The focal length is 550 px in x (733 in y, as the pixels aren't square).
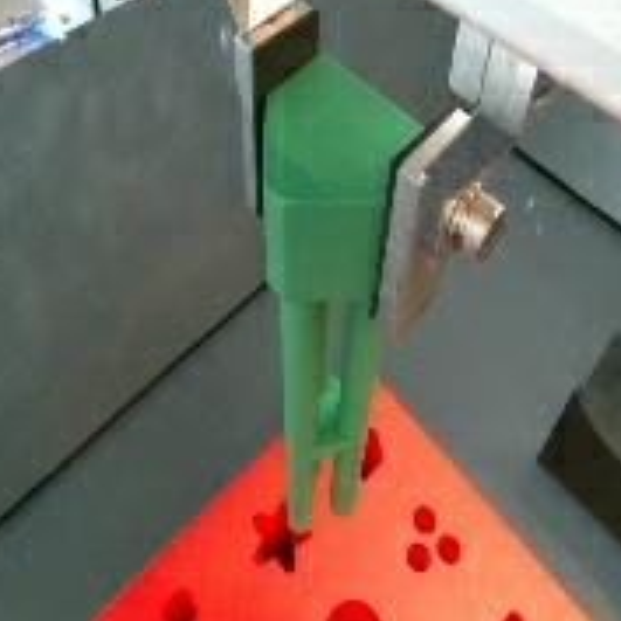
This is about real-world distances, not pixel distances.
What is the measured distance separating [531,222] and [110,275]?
16.13 inches

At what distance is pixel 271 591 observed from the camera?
1.072ft

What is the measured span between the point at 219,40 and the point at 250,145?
0.358 meters

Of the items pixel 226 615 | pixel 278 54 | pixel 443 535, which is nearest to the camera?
pixel 278 54

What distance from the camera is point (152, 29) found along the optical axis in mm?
436

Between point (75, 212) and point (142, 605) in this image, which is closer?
point (142, 605)

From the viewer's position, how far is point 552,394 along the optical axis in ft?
1.526

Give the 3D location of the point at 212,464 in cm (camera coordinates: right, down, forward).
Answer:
(-7.7, 9.1, 42.4)

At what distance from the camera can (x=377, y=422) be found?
38.8 cm

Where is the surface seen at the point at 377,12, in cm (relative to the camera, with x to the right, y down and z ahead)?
(6.2, -20.9, 52.6)

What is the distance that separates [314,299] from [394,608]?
23.1 cm

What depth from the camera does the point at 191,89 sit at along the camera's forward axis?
45.8 cm

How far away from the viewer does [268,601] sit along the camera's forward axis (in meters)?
0.324

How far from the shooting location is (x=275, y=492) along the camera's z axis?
0.359 metres

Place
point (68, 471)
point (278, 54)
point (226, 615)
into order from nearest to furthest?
point (278, 54) → point (226, 615) → point (68, 471)

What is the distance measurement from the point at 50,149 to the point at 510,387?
0.386m

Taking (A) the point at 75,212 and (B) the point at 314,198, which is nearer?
(B) the point at 314,198

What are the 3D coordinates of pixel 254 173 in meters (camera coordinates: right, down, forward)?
(-0.015, -0.028, 0.152)

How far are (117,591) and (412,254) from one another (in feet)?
1.094

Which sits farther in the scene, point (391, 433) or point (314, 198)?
point (391, 433)

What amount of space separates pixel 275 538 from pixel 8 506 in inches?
7.85

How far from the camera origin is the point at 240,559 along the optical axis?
0.336m

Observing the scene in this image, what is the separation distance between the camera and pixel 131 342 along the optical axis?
43.9cm
